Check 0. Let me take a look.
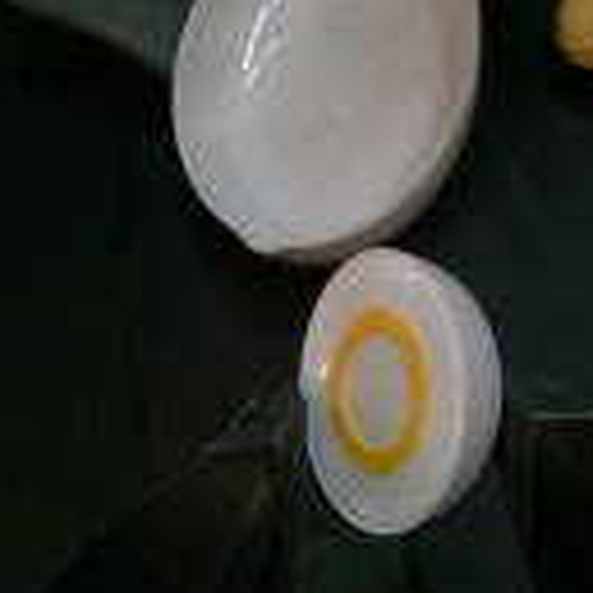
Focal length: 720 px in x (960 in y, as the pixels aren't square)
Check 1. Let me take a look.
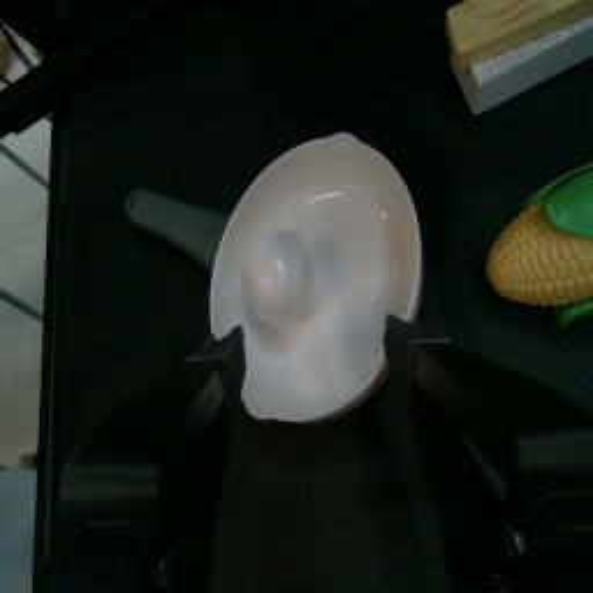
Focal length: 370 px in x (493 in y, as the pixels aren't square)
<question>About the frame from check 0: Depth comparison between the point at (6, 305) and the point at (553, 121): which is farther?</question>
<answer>The point at (6, 305)</answer>
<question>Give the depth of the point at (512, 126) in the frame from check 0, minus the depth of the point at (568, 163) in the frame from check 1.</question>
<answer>8.0 centimetres</answer>
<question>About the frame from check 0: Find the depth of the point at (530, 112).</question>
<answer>28.2 centimetres</answer>
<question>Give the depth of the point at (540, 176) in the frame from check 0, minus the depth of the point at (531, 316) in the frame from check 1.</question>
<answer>8.7 centimetres</answer>
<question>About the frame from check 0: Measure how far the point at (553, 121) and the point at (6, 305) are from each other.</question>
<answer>24.5 centimetres</answer>
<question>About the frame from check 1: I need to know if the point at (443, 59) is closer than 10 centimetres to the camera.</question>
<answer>No</answer>
